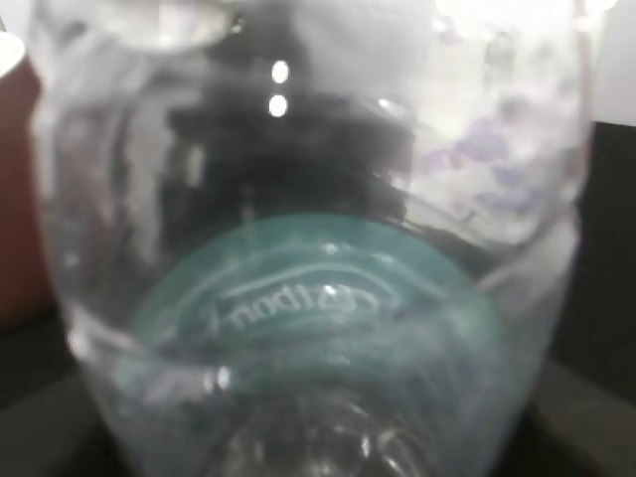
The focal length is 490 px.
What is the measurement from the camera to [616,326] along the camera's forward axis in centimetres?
20.0

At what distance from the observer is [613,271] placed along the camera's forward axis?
0.723ft

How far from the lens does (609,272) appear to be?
8.66 inches

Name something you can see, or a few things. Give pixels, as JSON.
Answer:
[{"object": "cestbon", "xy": [307, 289]}]

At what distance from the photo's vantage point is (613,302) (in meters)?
0.208
